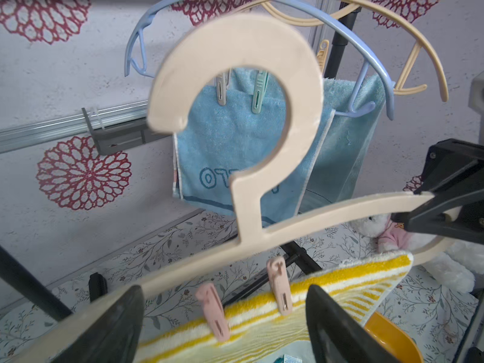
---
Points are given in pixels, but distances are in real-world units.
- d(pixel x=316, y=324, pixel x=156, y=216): 71.8cm
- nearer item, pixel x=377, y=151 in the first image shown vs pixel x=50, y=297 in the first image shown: pixel x=50, y=297 in the first image shown
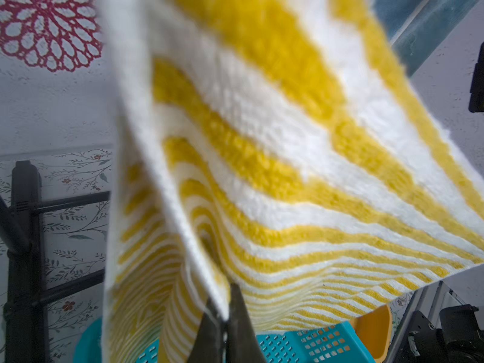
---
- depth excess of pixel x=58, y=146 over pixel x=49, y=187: 7.3cm
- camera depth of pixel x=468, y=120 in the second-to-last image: 55.3cm
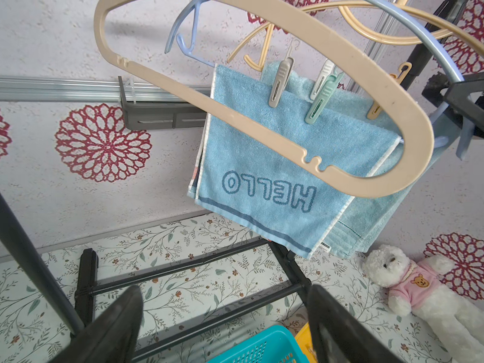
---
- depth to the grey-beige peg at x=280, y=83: 28.9cm
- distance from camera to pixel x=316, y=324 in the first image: 8.1cm
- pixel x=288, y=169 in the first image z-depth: 11.0cm
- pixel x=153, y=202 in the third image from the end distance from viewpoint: 67.2cm
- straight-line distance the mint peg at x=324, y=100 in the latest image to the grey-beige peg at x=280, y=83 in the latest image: 6.3cm
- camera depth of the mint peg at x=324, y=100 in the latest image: 27.7cm
